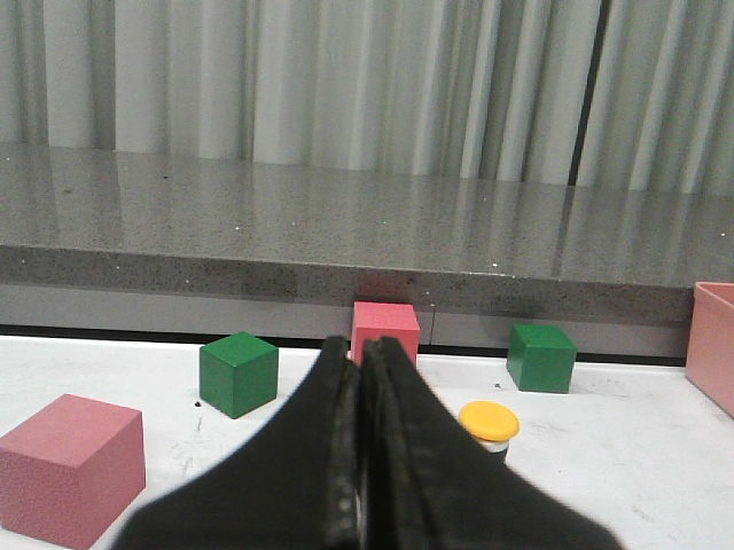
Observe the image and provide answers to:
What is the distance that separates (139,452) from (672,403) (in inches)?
18.63

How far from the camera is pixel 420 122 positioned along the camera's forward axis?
45.25 inches

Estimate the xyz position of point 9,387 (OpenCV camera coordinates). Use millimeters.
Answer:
(-304, 118, 482)

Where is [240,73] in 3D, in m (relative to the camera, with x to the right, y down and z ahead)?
(-0.258, -0.355, 1.142)

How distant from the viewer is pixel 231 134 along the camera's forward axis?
46.05 inches

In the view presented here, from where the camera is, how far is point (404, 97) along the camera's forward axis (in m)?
1.161

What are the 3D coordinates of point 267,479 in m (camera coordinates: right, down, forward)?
(-0.012, 0.027, 0.067)

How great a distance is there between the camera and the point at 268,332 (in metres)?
0.592

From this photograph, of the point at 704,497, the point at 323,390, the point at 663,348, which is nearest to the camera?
the point at 323,390

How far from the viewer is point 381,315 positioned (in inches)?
21.07

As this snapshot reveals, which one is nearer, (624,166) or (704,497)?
(704,497)

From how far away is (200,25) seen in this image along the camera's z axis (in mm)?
1076

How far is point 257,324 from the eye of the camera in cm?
58.7

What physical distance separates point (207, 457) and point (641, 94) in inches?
44.25

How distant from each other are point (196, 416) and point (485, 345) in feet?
0.997

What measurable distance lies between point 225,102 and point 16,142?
16.47 inches

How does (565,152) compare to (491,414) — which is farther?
(565,152)

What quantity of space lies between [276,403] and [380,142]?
794 millimetres

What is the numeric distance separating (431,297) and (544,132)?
2.453 ft

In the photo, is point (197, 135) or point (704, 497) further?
point (197, 135)

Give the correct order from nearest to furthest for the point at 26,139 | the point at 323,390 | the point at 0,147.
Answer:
the point at 323,390, the point at 0,147, the point at 26,139

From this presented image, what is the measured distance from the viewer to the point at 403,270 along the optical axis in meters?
0.568

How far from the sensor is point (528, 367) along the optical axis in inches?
21.02
